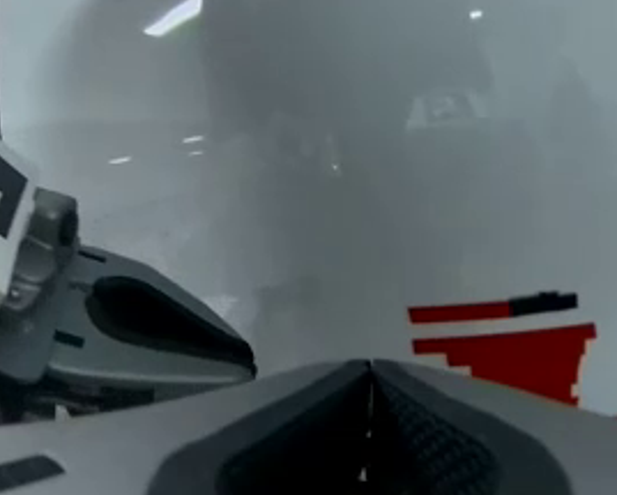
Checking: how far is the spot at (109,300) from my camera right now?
About 186 mm from the camera.
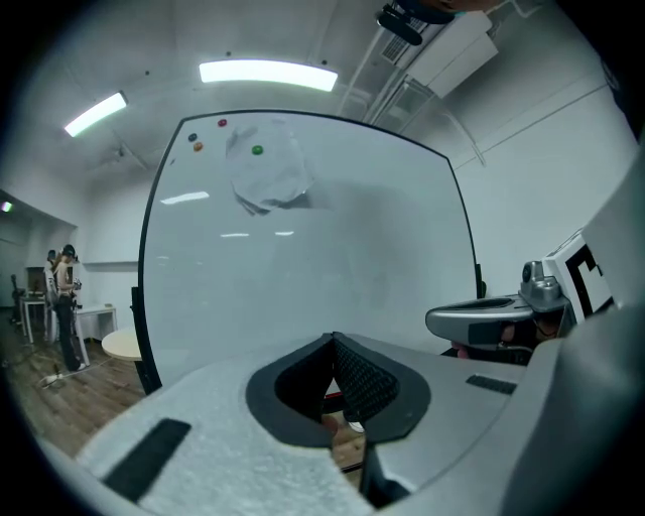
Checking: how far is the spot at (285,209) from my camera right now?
About 357 mm from the camera.
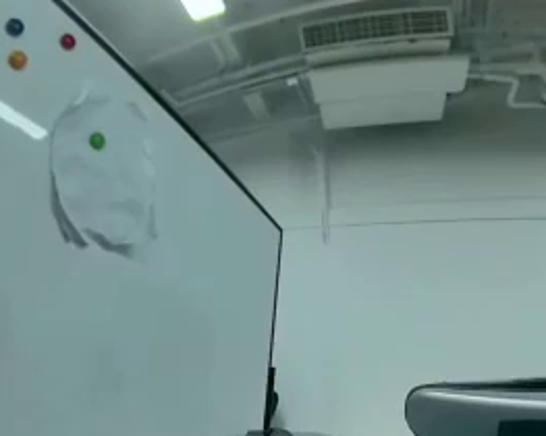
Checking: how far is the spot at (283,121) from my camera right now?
About 2725 mm from the camera.
